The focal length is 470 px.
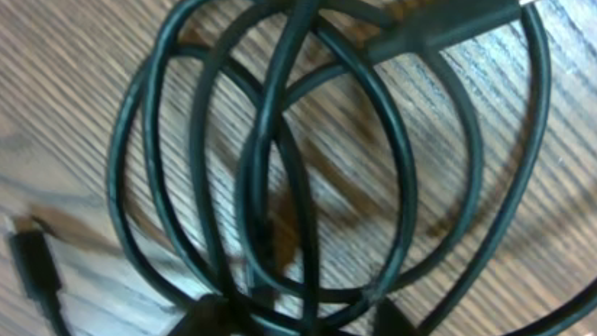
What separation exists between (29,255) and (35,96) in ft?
0.182

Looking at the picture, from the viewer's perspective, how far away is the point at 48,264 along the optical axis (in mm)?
166

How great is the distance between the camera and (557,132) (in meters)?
0.125

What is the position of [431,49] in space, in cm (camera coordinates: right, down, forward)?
(3.5, -3.1, 12.0)

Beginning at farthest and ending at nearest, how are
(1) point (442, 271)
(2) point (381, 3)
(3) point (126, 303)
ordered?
(3) point (126, 303), (1) point (442, 271), (2) point (381, 3)

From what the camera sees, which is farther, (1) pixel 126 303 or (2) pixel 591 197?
(1) pixel 126 303

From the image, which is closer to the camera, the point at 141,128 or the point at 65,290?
the point at 141,128

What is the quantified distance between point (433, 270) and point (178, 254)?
0.080 metres

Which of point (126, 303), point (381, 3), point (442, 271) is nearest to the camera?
point (381, 3)

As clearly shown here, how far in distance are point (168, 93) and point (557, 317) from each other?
0.132 metres

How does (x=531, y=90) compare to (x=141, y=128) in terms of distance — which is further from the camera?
(x=141, y=128)

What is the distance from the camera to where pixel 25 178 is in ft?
0.525

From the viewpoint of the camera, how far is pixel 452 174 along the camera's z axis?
0.441ft

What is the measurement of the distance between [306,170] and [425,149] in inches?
1.38

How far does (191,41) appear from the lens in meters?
0.134

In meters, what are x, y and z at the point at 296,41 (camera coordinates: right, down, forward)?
(0.000, -0.031, 0.112)

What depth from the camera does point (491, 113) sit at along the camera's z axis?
0.127 metres

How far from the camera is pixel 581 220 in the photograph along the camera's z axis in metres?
0.132

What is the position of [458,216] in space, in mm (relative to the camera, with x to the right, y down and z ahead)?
(47, 14, 137)

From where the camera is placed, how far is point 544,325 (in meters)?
0.139

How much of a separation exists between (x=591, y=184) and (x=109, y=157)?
14.2 cm

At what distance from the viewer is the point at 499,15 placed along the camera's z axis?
0.368ft

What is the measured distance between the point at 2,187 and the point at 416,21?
0.480ft
